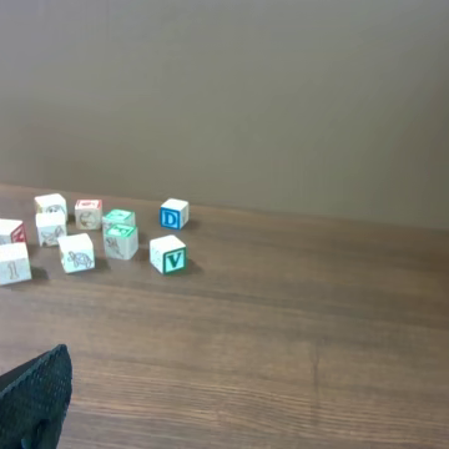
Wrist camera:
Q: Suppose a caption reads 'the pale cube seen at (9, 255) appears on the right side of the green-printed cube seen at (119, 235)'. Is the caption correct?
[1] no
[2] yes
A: 1
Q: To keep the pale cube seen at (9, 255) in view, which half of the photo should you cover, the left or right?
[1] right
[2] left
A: 1
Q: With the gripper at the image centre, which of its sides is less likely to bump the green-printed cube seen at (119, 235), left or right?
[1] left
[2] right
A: 2
